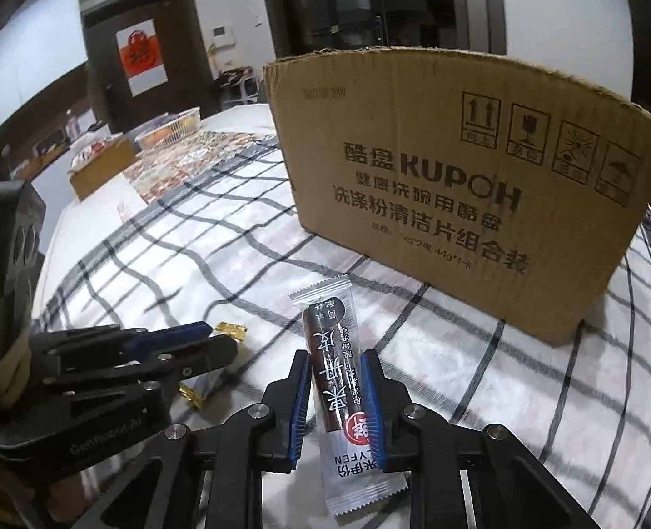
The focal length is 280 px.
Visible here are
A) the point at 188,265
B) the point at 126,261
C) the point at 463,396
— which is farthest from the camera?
the point at 126,261

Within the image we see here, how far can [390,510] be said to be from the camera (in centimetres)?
9.2

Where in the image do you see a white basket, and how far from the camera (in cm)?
(172, 127), 76.5 cm

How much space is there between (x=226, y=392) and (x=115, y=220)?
44.6 centimetres

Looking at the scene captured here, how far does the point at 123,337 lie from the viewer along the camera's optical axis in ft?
0.433

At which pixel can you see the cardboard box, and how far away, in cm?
[468,188], 11.9 cm

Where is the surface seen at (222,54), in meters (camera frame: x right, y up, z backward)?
(-0.893, 1.813, -1.779)

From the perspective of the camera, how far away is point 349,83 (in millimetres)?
124

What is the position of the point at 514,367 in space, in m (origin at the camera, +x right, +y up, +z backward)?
(0.113, -0.060, -0.132)

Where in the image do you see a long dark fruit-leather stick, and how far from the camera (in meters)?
(338,379), 0.108 meters

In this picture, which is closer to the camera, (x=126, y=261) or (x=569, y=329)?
(x=569, y=329)

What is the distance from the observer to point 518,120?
8.1 cm

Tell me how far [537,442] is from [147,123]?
5.289 ft

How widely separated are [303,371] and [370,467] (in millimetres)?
47

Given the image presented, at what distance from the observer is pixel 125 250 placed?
0.309 m

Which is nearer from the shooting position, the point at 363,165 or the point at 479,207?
the point at 479,207

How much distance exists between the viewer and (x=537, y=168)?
0.286ft

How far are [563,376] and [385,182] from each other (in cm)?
16.6

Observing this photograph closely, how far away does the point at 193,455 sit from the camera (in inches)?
2.26

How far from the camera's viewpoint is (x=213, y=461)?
0.058 meters
